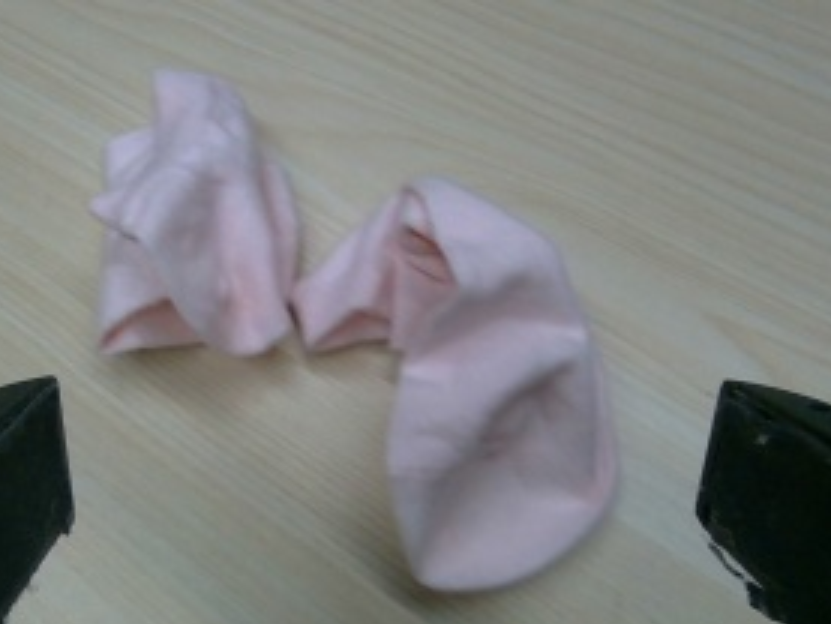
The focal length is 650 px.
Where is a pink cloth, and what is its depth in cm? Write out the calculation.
Pixel: (505, 466)
Edge pixels: (387, 202), (554, 558)
Span in the image = √((554 − 387)² + (558 − 202)²) = 393 px
True span ≈ 10.5 cm
Depth = focal length × true span ÷ span in the image = 650 × 10.5 ÷ 393 = 17.4 cm
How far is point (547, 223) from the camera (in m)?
0.207
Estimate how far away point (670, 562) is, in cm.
16.4
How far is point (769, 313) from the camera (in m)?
0.191
